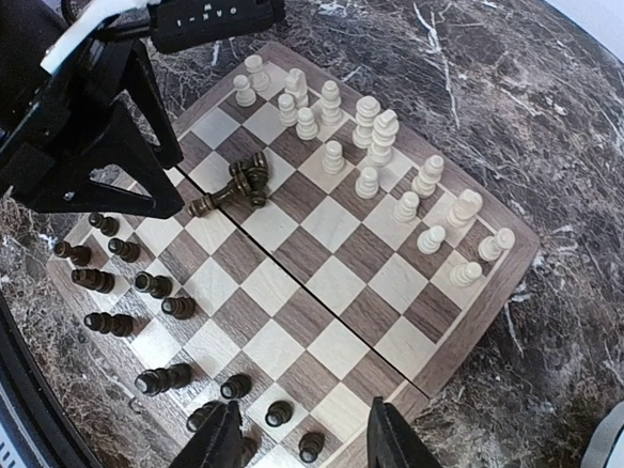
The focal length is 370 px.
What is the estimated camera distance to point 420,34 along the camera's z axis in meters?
0.329

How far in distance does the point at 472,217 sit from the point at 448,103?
0.444ft

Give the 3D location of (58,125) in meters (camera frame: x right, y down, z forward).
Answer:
(-0.086, -0.037, 0.101)

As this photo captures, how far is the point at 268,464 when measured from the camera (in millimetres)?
209

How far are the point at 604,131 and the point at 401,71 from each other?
22.9 centimetres

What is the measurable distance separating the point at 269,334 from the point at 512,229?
7.45 inches

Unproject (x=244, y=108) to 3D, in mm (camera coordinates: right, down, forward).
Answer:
(-55, -102, 283)

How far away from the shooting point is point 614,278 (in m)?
0.250

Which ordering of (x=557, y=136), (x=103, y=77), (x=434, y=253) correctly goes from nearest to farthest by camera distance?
(x=103, y=77) < (x=434, y=253) < (x=557, y=136)

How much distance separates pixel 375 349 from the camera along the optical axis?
0.227 m

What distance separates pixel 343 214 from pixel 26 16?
0.219m

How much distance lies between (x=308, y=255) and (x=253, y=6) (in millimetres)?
164

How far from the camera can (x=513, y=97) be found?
304 millimetres

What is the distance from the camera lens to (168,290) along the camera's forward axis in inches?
9.45

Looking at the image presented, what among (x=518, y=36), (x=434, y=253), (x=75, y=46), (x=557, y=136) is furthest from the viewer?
(x=518, y=36)

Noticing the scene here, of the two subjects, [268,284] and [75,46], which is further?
[268,284]

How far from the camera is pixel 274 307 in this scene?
0.238 meters

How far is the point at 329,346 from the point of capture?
229 millimetres

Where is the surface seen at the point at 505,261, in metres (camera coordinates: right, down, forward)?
(0.139, 0.019, 0.237)

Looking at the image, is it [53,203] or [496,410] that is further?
[496,410]

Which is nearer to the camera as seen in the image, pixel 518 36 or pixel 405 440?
pixel 405 440

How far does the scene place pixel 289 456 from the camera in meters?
0.210

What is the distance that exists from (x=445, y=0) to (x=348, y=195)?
0.287m
